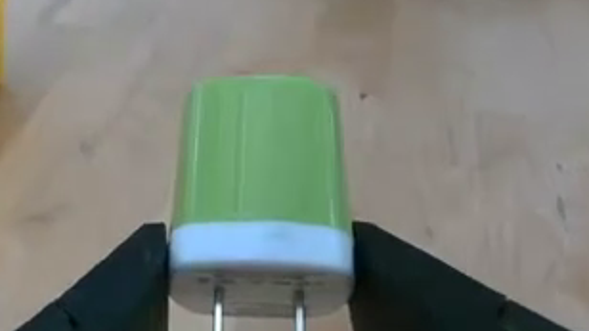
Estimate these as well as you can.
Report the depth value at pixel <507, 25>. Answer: 16.0in
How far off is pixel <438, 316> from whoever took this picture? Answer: 3.0in
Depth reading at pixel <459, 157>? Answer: 12.4in
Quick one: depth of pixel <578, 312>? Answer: 10.0in
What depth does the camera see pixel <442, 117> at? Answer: 13.2in
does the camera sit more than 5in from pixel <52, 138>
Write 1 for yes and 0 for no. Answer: 1
